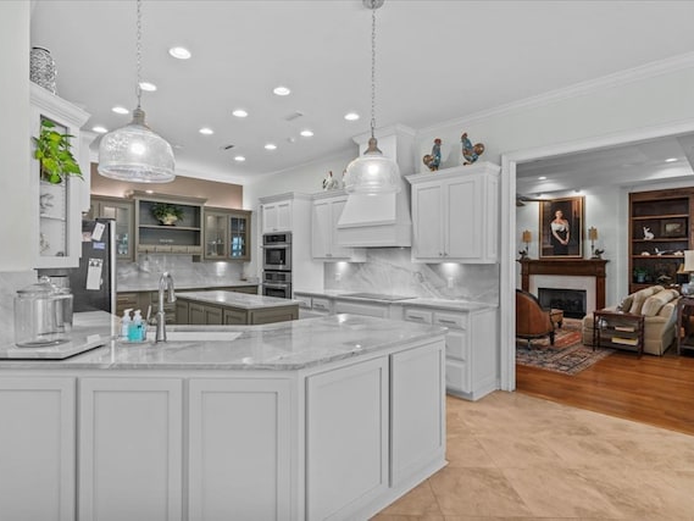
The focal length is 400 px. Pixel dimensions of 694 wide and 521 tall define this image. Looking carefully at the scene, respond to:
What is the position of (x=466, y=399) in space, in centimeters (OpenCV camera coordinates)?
(119, 139, 406)

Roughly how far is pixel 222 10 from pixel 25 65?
118 cm

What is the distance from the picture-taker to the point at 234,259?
7.09 metres

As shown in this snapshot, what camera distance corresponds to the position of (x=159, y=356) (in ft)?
5.86

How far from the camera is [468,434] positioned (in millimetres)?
3236

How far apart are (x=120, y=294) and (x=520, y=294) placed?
5716mm

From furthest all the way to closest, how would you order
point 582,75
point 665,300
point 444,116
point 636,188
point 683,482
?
point 636,188
point 665,300
point 444,116
point 582,75
point 683,482

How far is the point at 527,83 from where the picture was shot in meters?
3.68

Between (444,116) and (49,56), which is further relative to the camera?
(444,116)

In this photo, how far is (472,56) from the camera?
3.17 meters

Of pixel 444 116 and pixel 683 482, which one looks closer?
pixel 683 482

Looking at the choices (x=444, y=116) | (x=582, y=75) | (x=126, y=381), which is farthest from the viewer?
(x=444, y=116)

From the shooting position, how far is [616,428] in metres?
3.38

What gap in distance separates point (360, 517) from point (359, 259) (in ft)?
12.4

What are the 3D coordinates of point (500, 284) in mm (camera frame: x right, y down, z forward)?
(1620, 257, 4302)

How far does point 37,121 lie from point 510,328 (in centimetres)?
427

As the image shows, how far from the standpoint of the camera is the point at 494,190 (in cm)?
425

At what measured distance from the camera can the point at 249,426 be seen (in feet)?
5.64

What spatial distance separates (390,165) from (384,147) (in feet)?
7.47

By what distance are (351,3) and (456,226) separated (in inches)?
97.8

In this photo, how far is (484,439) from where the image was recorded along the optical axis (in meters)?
3.15

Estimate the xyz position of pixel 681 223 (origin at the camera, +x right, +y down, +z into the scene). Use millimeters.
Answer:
(6561, -720, 8133)
